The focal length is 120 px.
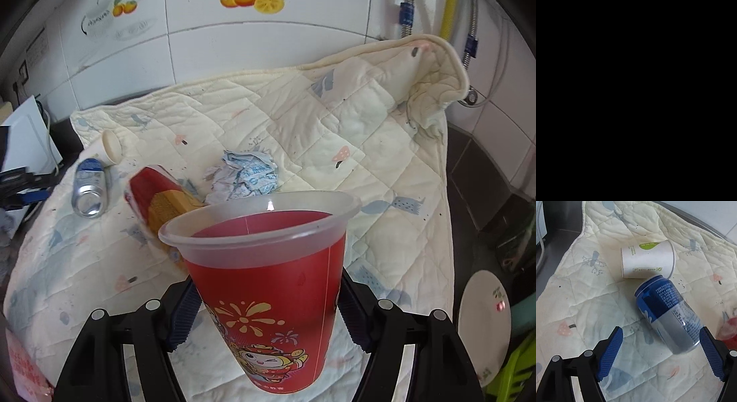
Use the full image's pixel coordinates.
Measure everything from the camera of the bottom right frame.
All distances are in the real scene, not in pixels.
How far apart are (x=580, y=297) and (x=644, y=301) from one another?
4.12 inches

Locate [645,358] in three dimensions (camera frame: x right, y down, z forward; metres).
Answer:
(0.010, 0.086, 0.172)

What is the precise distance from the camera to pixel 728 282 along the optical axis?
0.844 feet

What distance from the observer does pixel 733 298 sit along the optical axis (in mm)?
260

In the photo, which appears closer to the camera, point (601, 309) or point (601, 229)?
point (601, 309)

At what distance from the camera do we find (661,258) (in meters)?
0.180

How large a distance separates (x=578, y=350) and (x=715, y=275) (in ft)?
1.075

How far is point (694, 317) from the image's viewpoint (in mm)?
153

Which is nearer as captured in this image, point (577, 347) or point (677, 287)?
point (577, 347)

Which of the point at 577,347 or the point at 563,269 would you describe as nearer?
the point at 577,347

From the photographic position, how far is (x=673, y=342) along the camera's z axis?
5.88 inches

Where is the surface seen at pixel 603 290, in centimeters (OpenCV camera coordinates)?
(-5.6, -1.8, 20.2)

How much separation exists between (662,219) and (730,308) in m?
0.274

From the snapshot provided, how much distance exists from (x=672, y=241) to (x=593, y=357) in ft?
0.796

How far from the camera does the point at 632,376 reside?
15.6 cm

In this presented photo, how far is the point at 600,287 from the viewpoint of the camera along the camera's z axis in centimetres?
20.3

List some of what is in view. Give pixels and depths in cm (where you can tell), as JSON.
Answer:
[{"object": "white paper cup", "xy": [647, 261], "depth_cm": 18.0}, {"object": "cord", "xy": [537, 226]}, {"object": "cream quilt", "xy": [584, 290], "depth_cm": 19.2}]

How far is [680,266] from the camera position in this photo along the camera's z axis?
256 millimetres
